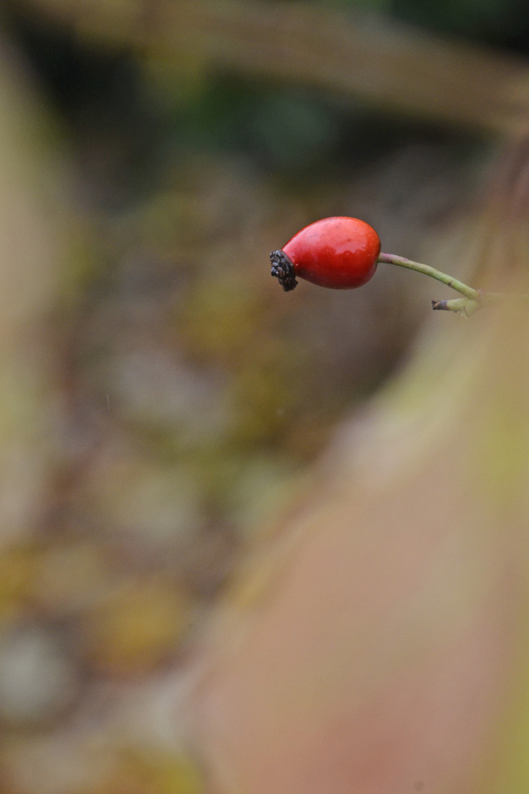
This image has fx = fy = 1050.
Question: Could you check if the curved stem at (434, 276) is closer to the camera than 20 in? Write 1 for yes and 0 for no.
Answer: 1

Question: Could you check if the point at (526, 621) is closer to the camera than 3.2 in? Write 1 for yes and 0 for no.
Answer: 0

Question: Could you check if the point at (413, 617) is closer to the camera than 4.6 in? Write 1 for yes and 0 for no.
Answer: 0

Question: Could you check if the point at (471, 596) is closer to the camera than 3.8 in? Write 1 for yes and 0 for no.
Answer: 0

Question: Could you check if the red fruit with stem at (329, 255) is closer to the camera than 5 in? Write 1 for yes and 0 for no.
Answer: 0

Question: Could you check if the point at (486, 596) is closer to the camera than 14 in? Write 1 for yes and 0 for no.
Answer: 1

